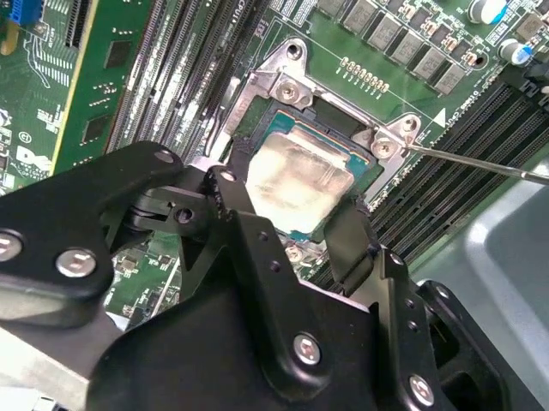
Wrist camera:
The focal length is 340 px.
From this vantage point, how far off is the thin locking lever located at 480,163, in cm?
about 11.2 cm

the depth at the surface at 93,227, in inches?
about 2.7 in

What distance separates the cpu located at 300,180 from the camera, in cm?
about 14.5 cm

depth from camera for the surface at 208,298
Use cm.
about 7.1 cm

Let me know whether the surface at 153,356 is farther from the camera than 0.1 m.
no

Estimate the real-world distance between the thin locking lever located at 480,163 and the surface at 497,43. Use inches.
about 1.9 in

